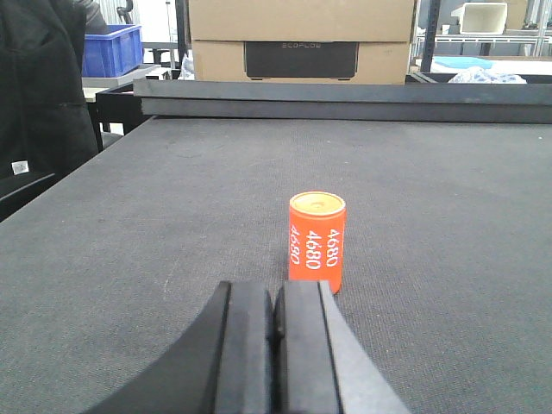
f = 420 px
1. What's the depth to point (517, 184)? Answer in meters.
~0.595 m
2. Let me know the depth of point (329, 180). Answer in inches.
~23.8 in
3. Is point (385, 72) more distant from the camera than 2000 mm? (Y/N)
N
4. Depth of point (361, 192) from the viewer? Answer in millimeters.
~565 mm
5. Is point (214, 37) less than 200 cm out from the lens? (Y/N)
Y
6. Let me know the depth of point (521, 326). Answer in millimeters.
~329 mm
